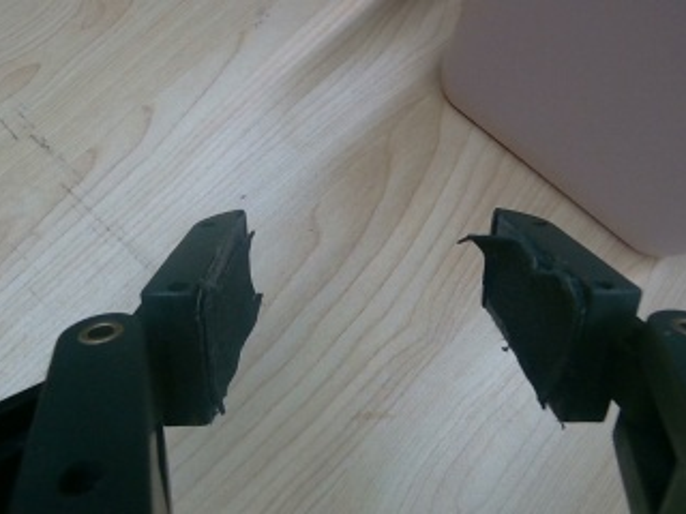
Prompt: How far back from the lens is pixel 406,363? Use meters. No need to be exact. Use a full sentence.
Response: The distance from the camera to pixel 406,363 is 0.20 meters.

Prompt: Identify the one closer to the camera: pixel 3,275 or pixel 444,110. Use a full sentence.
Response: In the comparison between pixel 3,275 and pixel 444,110, the closer to the camera is pixel 3,275.

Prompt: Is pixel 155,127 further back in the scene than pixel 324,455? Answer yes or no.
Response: yes

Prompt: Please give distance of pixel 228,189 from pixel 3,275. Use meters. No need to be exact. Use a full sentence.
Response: From pixel 228,189 to pixel 3,275 it is 0.10 meters.

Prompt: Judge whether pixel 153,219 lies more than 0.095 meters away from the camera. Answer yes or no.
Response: yes

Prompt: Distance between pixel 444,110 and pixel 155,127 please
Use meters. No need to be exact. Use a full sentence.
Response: The segment joining pixel 444,110 and pixel 155,127 has a length of 0.14 meters.

